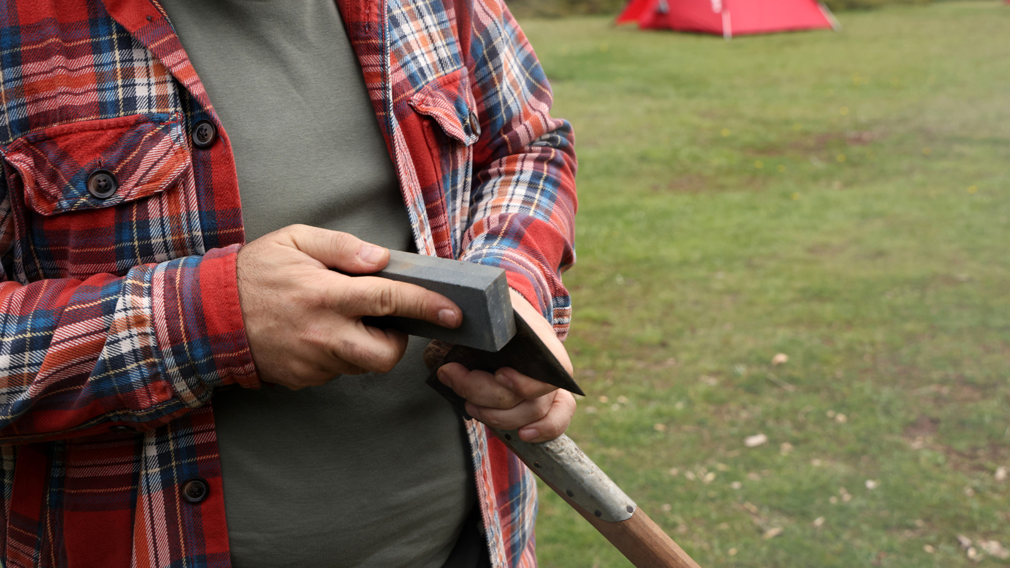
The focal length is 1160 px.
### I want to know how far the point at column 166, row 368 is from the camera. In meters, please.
0.83

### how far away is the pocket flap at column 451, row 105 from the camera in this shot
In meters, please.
1.00

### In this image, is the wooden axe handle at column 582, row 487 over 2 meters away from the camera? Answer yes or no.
no

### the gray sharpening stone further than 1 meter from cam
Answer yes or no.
no

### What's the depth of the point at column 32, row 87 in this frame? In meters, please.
0.84

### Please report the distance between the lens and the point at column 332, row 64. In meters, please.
0.96

